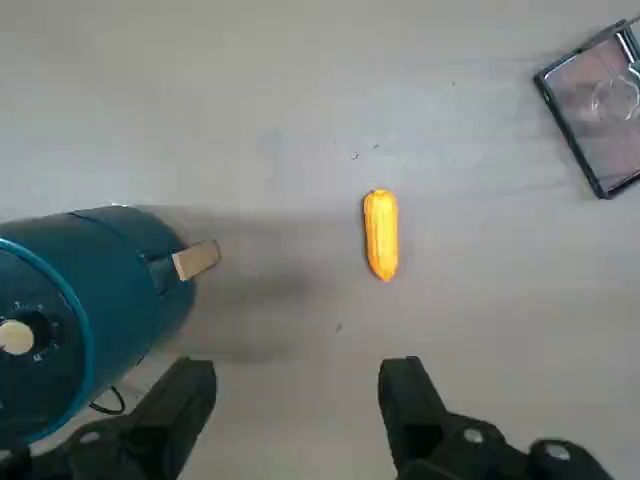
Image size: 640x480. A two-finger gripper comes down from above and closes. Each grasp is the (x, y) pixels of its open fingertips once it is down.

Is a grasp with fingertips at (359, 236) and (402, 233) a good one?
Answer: Yes

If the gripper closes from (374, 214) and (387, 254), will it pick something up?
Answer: No

